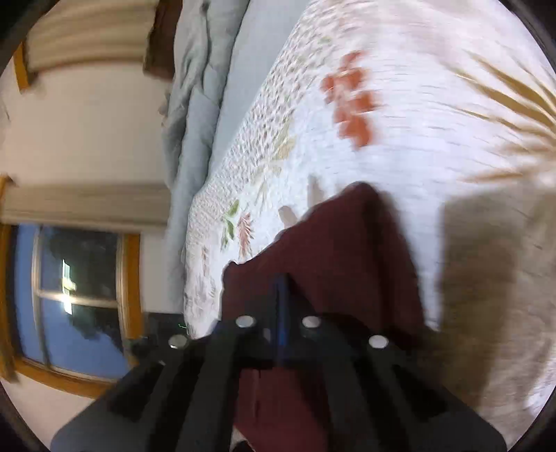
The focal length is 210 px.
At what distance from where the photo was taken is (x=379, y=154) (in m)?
0.105

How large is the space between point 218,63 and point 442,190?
2.790 feet

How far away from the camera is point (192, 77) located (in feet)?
2.044

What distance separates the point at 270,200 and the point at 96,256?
183.5 centimetres

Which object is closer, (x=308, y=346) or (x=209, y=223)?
(x=308, y=346)

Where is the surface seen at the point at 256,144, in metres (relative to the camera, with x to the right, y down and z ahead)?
(-0.034, -0.131, 0.314)

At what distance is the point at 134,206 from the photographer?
1.312 metres

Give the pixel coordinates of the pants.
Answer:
[348,250]

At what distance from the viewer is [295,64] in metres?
0.206

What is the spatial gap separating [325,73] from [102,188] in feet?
5.625

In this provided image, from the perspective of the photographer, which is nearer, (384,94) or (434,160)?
(434,160)

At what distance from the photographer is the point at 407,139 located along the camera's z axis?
0.087 meters

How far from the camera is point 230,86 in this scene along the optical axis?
561 millimetres

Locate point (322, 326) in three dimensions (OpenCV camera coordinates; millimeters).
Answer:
(18, 39, 78)

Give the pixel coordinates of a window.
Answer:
(76, 296)

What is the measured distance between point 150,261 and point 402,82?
1.756m

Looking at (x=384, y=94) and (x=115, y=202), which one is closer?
(x=384, y=94)

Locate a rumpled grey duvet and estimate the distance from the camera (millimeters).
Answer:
(191, 87), 657 millimeters

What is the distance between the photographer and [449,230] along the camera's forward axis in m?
0.069

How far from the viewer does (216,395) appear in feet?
0.149
